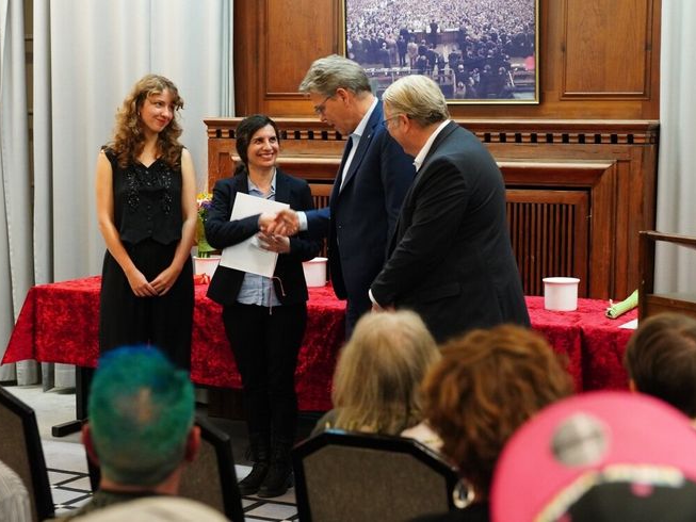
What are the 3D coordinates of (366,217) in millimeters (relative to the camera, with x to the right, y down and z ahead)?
(58, -137, 3902)

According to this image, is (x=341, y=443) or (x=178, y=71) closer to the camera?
(x=341, y=443)

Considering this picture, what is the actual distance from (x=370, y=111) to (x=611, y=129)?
1508mm

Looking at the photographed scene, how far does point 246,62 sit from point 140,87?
1851mm

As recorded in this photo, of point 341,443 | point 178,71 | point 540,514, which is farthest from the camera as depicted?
point 178,71

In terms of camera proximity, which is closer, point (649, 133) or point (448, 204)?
point (448, 204)

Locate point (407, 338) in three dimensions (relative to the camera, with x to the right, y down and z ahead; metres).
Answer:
(0.12, 0.16, 2.53)

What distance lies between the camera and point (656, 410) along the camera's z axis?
36.1 inches

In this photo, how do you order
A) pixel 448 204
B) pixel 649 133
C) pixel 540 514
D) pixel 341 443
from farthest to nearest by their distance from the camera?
pixel 649 133 → pixel 448 204 → pixel 341 443 → pixel 540 514

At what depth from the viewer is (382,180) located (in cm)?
389

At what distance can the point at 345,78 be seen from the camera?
12.9 feet

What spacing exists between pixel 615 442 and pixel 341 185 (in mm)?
3119

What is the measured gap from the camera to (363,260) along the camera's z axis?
389 cm

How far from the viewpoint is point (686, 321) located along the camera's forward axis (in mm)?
2149

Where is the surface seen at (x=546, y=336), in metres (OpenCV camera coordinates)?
(0.68, 0.26, 4.23)

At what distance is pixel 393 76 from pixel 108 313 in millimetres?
1983

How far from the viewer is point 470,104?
18.5 feet

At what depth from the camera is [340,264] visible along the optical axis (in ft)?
13.5

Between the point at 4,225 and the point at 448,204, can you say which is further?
the point at 4,225

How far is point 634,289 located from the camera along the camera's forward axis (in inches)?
200

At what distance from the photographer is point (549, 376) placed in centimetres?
156

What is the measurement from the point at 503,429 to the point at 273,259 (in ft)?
9.08

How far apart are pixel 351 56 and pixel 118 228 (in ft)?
6.05
